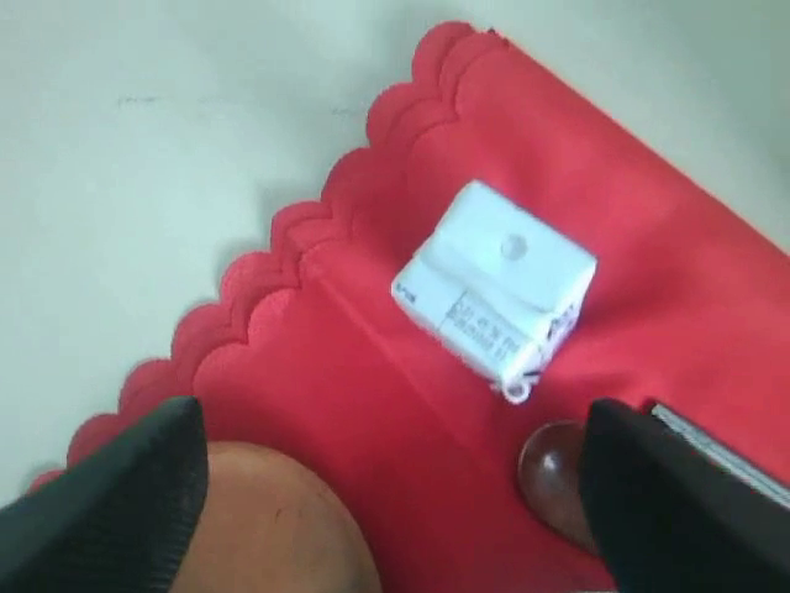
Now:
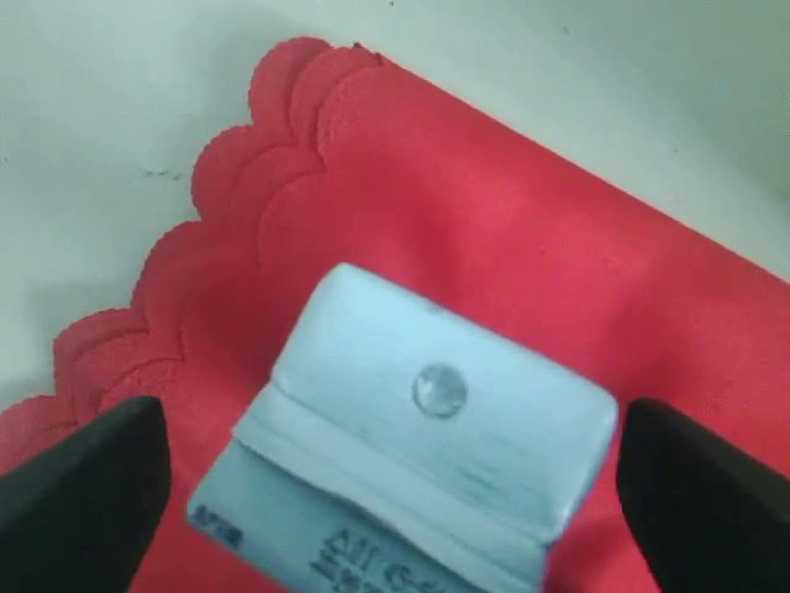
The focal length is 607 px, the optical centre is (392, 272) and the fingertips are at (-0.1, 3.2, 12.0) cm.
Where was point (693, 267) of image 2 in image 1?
[701, 216]
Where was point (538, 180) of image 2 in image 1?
[604, 142]
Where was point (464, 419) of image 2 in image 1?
[522, 261]
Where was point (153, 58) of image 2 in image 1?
[344, 26]
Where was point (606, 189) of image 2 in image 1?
[650, 153]
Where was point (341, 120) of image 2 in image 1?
[474, 86]
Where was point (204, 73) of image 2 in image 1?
[380, 40]
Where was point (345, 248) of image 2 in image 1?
[466, 176]
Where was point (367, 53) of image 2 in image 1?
[498, 38]
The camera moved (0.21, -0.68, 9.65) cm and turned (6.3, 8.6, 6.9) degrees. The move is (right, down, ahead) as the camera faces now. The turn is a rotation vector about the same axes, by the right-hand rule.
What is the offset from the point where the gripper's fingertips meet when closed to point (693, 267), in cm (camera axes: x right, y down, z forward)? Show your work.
Same point in image 1: (701, 216)
Lens distortion: small
With the camera's turn undone = (701, 216) rotated by (-6.3, -8.6, -6.9) degrees = (588, 255)
Shift in x = 588 − 693 = -105 px
Pixels from centre = 588 − 392 = 196 px
Depth = (focal length × move right − pixels from centre × move ahead) / shift = (607 × 0.21 − 196 × 9.65) / (-105) = (127.47 − 1891.4) / (-105) = -1763.93 / (-105) = 16.8 cm
Right of the camera = (x − centre x) × depth / focal length = (693 − 392) × 16.8 / 607 = 8.3 cm
Down from the camera = (y − centre y) × depth / focal length = (267 − 272) × 16.8 / 607 = -0.1 cm
Offset = (right, down, depth) − fingertips = (8.3, -0.1, 16.8) − (-0.1, 3.2, 12.0) = (8.4, -3.3, 4.8) cm
Between the fingers? no
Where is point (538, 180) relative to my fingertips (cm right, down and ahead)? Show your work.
Same point in image 1: (604, 142)
Lens distortion: small
With the camera's turn undone = (604, 142) rotated by (-6.3, -8.6, -6.9) degrees = (491, 196)
Shift in x = 491 − 538 = -47 px
Pixels from centre = 491 − 392 = 99 px
Depth = (focal length × move right − pixels from centre × move ahead) / shift = (607 × 0.21 − 99 × 9.65) / (-47) = (127.47 − 955.35) / (-47) = -827.88 / (-47) = 17.6 cm
Right of the camera = (x − centre x) × depth / focal length = (538 − 392) × 17.6 / 607 = 4.2 cm
Down from the camera = (y − centre y) × depth / focal length = (180 − 272) × 17.6 / 607 = -2.7 cm
Offset = (right, down, depth) − fingertips = (4.2, -2.7, 17.6) − (-0.1, 3.2, 12.0) = (4.3, -5.9, 5.6) cm
Between the fingers? no
